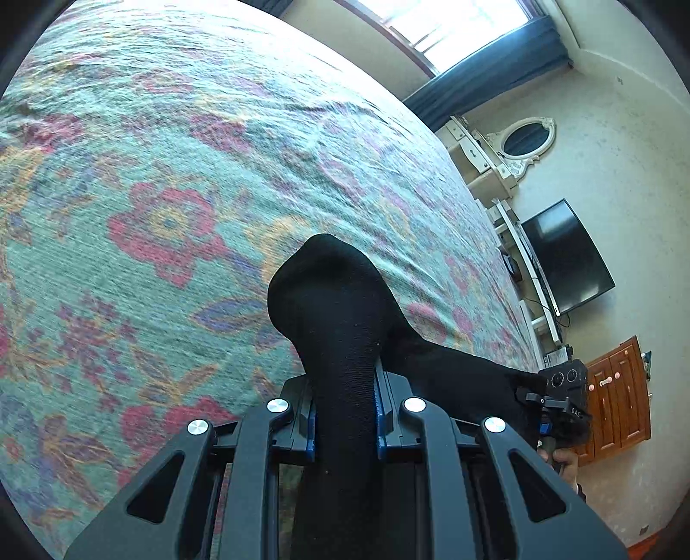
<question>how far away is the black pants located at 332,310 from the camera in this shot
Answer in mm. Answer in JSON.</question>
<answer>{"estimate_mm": 116}</answer>
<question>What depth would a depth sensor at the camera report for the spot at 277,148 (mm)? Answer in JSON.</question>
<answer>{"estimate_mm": 222}</answer>
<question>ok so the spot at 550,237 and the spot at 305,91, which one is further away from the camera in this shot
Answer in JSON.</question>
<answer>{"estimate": "spot at 550,237"}</answer>
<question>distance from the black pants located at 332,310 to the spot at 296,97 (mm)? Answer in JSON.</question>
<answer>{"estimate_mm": 360}</answer>
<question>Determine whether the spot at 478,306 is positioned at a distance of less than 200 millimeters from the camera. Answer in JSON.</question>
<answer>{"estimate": false}</answer>
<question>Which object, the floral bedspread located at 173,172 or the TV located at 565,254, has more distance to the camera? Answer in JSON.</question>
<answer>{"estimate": "TV"}</answer>
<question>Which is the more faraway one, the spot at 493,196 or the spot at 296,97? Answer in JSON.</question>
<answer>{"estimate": "spot at 493,196"}</answer>
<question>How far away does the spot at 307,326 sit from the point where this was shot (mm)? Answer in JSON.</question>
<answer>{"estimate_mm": 110}</answer>
